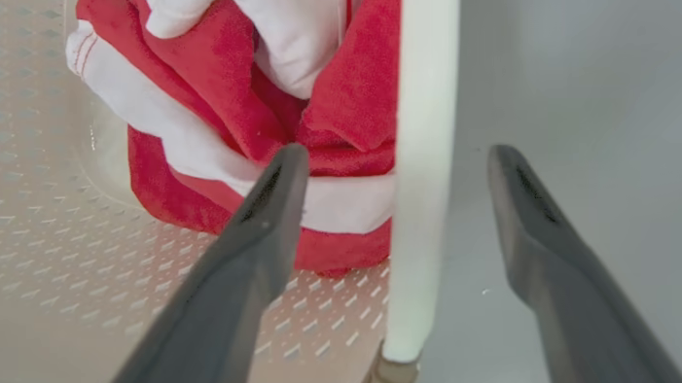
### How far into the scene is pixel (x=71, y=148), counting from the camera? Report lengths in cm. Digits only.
33

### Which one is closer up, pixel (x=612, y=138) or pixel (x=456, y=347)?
pixel (x=612, y=138)

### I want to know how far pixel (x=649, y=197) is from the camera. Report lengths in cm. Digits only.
23

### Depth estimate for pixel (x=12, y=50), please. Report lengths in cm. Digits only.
30

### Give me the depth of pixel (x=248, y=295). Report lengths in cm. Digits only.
9

